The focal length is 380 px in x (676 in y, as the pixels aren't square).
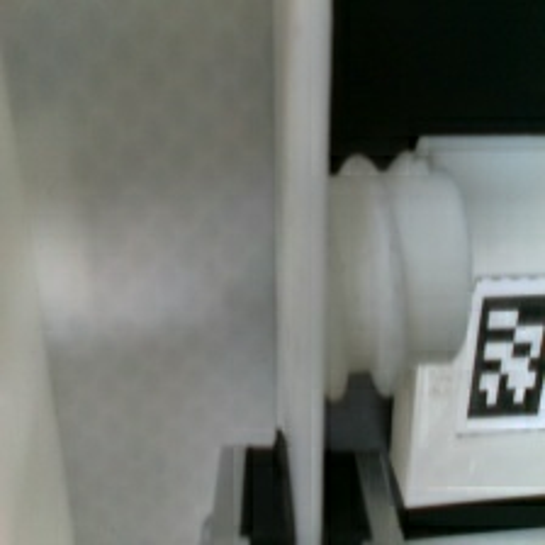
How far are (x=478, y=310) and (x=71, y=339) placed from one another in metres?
0.100

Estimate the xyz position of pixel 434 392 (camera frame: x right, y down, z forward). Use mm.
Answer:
(40, 18, 97)

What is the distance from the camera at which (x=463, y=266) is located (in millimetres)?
62

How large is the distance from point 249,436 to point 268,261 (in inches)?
1.16

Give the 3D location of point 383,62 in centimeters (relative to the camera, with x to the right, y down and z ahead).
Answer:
(2.5, -2.7, 9.1)

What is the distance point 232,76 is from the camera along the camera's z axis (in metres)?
0.087

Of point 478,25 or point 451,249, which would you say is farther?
point 478,25

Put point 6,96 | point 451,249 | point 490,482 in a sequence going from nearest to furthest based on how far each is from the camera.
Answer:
point 451,249 → point 6,96 → point 490,482

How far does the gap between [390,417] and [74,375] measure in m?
0.086

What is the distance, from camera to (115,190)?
0.297 feet

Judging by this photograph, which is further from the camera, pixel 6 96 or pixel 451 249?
pixel 6 96

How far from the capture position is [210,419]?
0.105 metres

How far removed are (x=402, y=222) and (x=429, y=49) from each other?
0.040 metres

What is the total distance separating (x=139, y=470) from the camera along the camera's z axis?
106 millimetres

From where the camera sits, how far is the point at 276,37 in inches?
3.31

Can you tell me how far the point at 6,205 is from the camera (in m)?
0.086

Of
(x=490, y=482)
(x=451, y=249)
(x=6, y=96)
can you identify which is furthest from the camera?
(x=490, y=482)

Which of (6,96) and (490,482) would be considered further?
(490,482)

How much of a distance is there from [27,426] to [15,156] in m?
0.036

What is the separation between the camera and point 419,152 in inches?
3.62

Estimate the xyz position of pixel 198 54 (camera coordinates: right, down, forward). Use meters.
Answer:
(-0.017, -0.027, 0.086)

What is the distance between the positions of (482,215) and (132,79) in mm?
81

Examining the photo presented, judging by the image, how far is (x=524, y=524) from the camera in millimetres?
125
